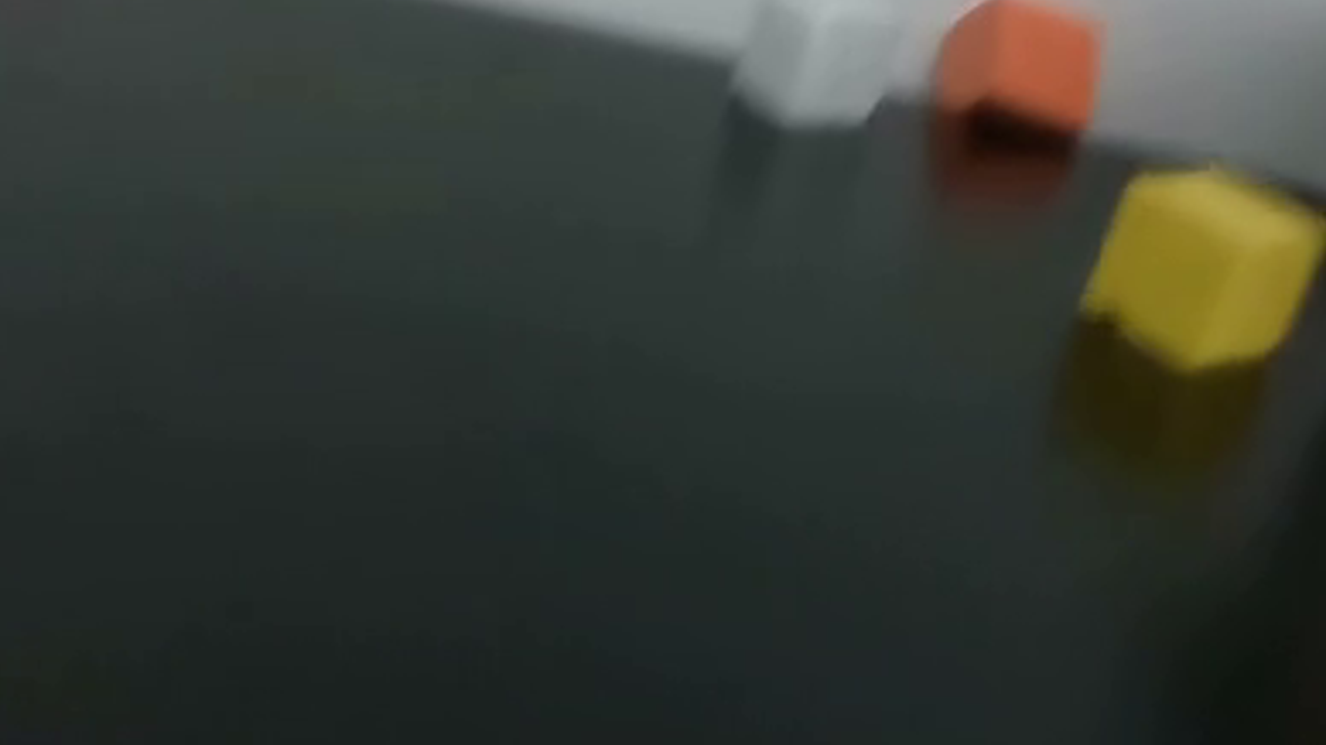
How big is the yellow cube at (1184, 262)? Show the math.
Actual span: about 5.0 cm
Opposite edges: (1111, 231), (1297, 310)
Span in pixels = sqrt((1297 - 1111)^2 + (310 - 231)^2) = 202 px
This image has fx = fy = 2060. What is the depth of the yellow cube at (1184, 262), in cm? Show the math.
Distance = focal length * actual span / span in pixels = 2060 * 5.0 / 202 = 51.0 cm
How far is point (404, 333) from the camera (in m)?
0.408
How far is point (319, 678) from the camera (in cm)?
29.9
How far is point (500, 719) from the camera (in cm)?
30.1
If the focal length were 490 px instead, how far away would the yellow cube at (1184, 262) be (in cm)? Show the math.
Distance = focal length * actual span / span in pixels = 490 * 5.0 / 202 = 12.1 cm
